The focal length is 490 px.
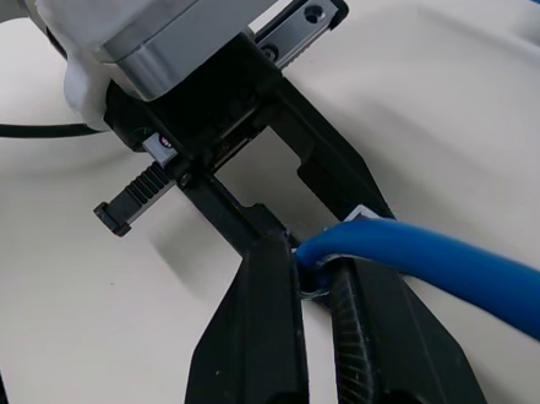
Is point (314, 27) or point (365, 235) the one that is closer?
point (365, 235)

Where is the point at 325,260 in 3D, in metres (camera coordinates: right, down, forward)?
(0.009, 0.010, 0.080)

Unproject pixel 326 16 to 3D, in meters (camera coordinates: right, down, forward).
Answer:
(0.018, -0.059, 0.152)

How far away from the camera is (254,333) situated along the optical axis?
0.066 metres

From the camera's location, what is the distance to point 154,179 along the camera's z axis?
15.7 cm

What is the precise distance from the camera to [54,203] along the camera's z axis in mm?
219

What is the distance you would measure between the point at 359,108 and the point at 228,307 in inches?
5.76

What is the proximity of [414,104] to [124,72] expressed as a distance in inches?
5.22

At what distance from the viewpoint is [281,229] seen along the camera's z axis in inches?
5.96

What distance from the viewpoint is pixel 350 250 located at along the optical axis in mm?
69

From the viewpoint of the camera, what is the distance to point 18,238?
216 millimetres

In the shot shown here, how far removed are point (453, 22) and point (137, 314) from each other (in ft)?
0.586

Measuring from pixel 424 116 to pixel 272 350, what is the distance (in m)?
0.150

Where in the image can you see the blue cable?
(483, 276)

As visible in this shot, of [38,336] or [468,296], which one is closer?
[468,296]

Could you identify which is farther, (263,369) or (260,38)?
(260,38)

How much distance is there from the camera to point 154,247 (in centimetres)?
19.2

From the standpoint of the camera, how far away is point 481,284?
5.2cm
